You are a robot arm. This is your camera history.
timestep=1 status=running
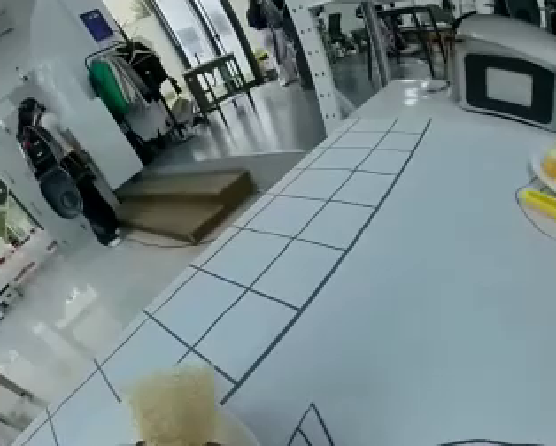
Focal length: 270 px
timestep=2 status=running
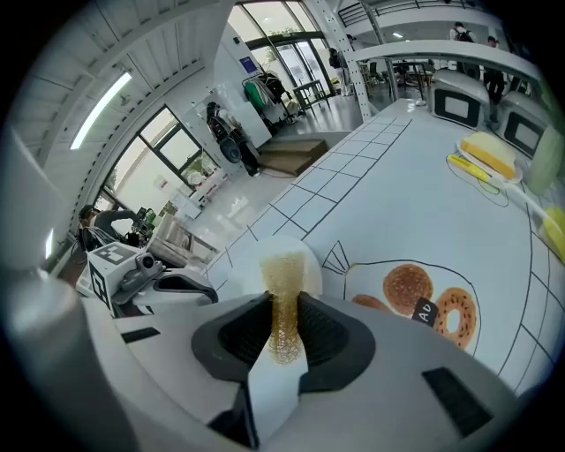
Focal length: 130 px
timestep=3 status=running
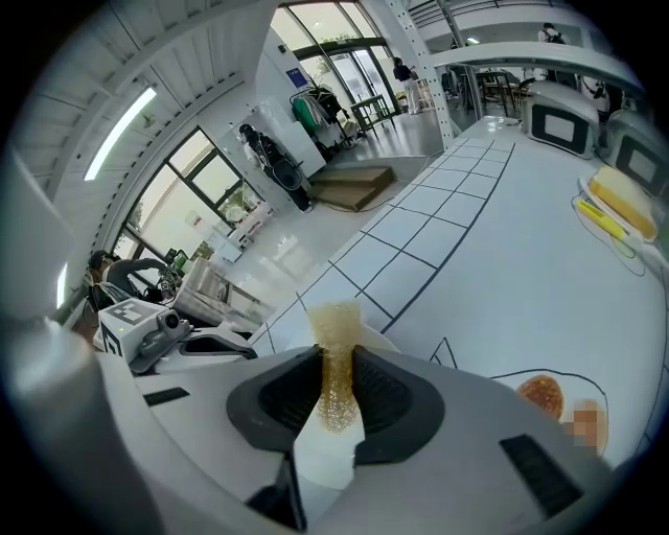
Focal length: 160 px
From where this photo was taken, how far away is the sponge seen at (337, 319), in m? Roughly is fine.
The sponge seen at (337, 319) sits about 0.1 m away.
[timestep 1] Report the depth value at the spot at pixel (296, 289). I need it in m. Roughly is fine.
I'd say 0.2 m.
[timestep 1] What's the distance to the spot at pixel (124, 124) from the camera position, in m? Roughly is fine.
Depth: 3.2 m.
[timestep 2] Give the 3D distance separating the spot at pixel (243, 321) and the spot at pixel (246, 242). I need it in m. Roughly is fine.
Close to 0.2 m.
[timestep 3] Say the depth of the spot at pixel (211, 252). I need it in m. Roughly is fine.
I'd say 3.0 m.
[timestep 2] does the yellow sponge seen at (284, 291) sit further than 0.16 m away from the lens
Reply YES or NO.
NO
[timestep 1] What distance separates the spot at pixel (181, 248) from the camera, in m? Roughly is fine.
Close to 1.9 m.
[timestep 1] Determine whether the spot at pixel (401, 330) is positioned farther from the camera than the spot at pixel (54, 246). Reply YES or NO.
NO
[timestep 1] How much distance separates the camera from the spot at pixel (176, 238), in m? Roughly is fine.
Maybe 1.9 m.
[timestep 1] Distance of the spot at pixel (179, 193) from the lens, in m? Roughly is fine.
The depth is 2.2 m.
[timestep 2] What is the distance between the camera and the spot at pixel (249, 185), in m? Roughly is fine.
Estimated at 2.4 m.
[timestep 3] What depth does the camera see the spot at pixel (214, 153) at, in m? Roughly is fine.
2.2 m.
